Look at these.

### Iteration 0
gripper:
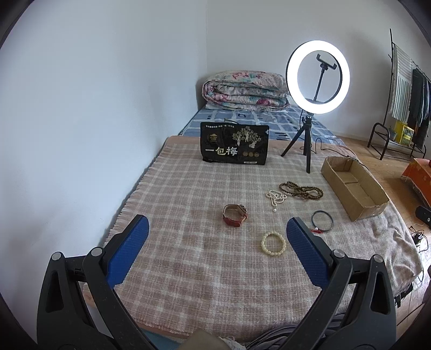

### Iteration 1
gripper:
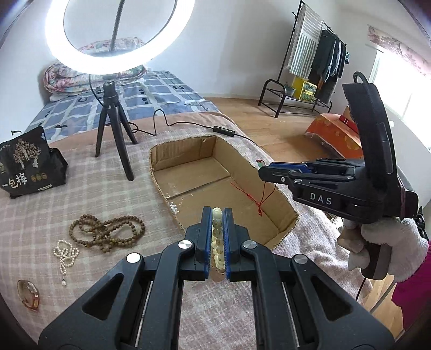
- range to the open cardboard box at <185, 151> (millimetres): 358

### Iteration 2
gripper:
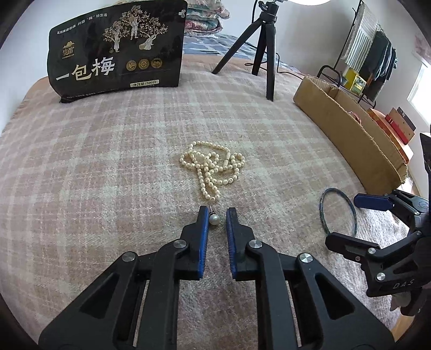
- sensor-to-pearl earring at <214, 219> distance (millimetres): 119
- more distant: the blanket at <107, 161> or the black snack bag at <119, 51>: black snack bag

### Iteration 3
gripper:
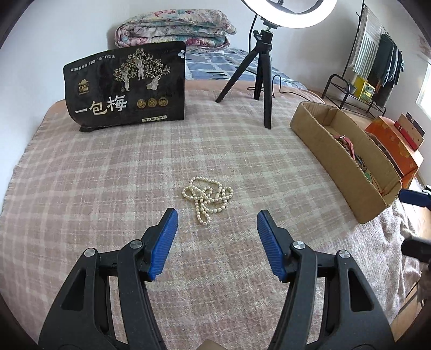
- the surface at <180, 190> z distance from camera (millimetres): 199
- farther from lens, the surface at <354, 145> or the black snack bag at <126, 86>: surface at <354, 145>
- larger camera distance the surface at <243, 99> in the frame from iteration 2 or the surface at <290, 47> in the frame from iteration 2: surface at <290, 47> in the frame from iteration 2
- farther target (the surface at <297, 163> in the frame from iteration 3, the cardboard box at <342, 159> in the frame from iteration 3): surface at <297, 163> in the frame from iteration 3
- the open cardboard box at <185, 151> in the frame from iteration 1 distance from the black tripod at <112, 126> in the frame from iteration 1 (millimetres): 166
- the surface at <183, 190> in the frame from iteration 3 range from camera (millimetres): 197
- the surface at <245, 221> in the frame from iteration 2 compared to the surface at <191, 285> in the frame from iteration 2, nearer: surface at <191, 285> in the frame from iteration 2
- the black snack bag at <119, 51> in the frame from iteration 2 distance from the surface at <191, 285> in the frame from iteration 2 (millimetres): 290
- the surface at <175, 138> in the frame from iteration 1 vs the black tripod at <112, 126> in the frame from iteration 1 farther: surface at <175, 138> in the frame from iteration 1
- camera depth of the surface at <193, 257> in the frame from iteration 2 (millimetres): 69
